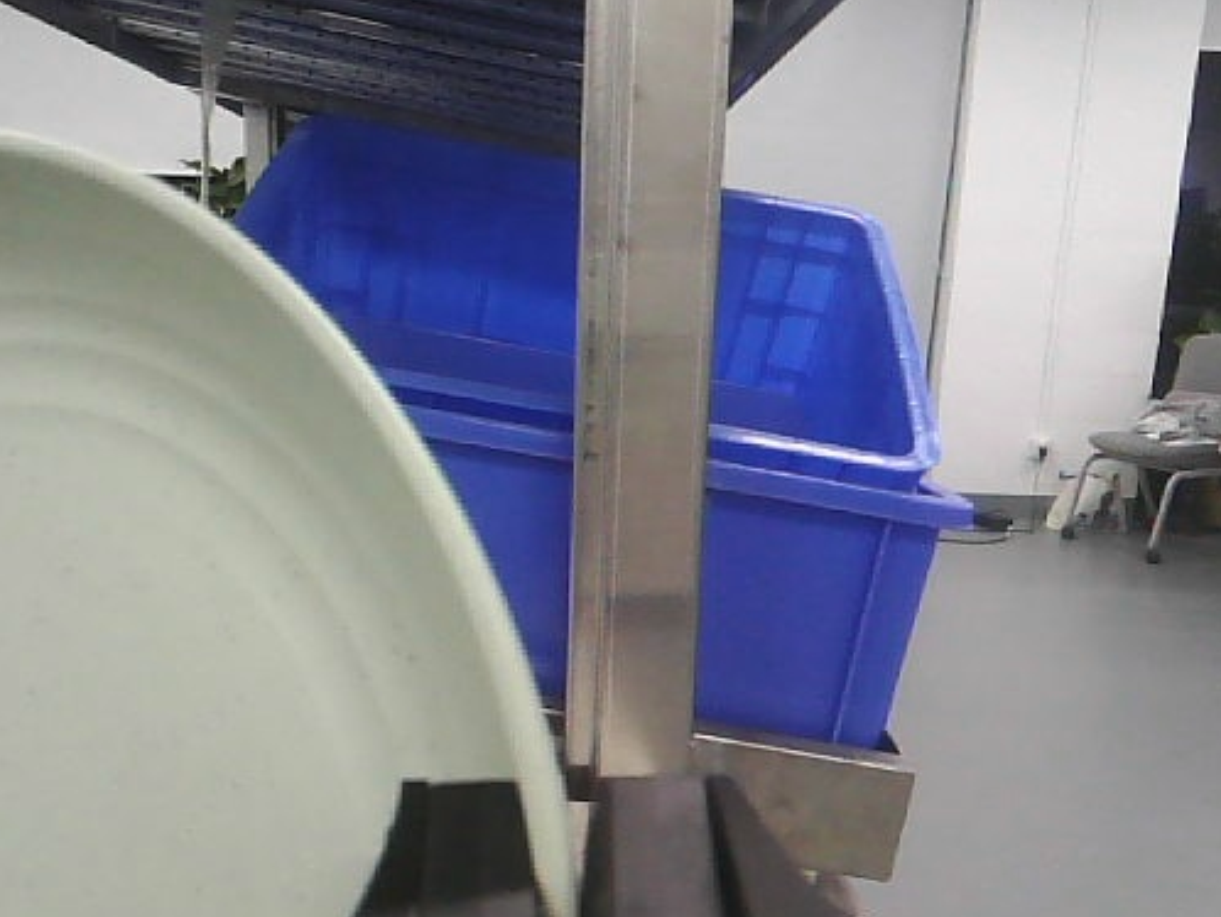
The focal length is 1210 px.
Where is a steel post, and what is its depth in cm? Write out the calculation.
Location: (643, 354)
Opposite edges: (577, 377), (709, 383)
Apparent span = sqrt((709 - 577)^2 + (383 - 377)^2) = 132 px
Real span: about 6.8 cm
Distance = focal length * real span / apparent span = 1210 * 6.8 / 132 = 62.3 cm
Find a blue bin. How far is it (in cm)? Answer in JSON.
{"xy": [766, 454], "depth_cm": 67.1}
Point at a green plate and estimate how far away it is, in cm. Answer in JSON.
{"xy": [106, 724], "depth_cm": 15.7}
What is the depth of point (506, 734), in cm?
11.7
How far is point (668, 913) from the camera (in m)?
0.093
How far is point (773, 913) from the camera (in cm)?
8.8
